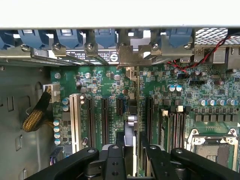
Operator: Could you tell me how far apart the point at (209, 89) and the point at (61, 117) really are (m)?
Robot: Measured in 3D, the distance from the point at (209, 89) to the point at (61, 117) is 0.213 m.
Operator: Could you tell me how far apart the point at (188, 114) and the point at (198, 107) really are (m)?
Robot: Measured in 3D, the distance from the point at (188, 114) to the point at (198, 107) is 0.018 m.
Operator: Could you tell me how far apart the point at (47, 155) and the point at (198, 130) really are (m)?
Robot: Measured in 3D, the distance from the point at (47, 155) to the point at (198, 130) is 0.217 m.
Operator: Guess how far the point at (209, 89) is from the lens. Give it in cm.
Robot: In camera coordinates, the point at (209, 89) has a depth of 20.6 cm.
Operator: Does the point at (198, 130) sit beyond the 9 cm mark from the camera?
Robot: yes
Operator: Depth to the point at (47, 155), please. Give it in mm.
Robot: Along the camera's viewing axis, the point at (47, 155) is 205 mm out.
